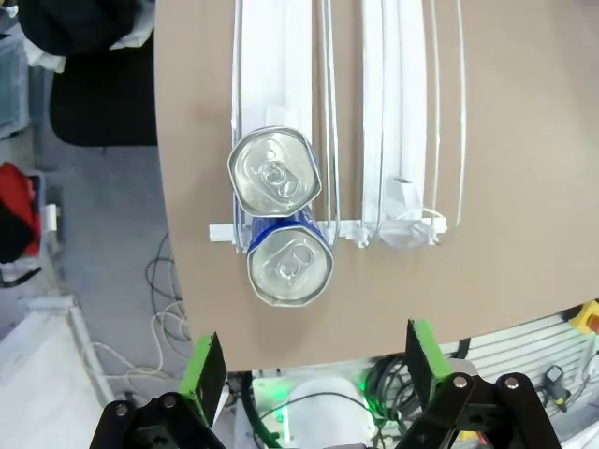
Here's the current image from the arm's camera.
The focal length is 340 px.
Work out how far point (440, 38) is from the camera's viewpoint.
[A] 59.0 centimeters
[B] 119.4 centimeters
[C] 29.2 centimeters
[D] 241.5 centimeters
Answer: [C]
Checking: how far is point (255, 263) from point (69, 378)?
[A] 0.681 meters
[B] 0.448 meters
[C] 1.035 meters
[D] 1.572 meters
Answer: [D]
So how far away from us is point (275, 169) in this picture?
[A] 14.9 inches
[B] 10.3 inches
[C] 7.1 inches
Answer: [C]
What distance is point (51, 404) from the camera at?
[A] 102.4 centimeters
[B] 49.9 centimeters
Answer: [A]
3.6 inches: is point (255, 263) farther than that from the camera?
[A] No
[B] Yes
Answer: [B]
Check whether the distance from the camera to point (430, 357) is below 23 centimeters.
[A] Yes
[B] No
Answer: [A]
